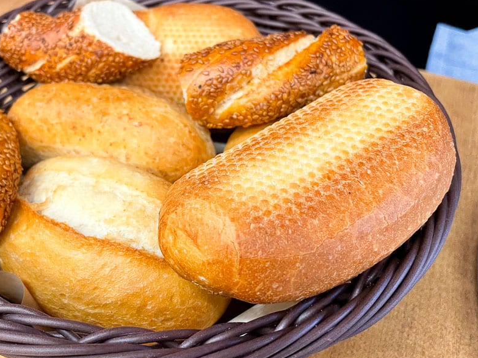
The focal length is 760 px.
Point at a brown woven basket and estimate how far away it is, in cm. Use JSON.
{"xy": [93, 344], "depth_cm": 27.1}
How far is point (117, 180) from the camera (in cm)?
35.2
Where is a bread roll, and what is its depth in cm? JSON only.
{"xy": [311, 194], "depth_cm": 30.0}
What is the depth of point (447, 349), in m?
0.332
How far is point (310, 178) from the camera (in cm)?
30.6
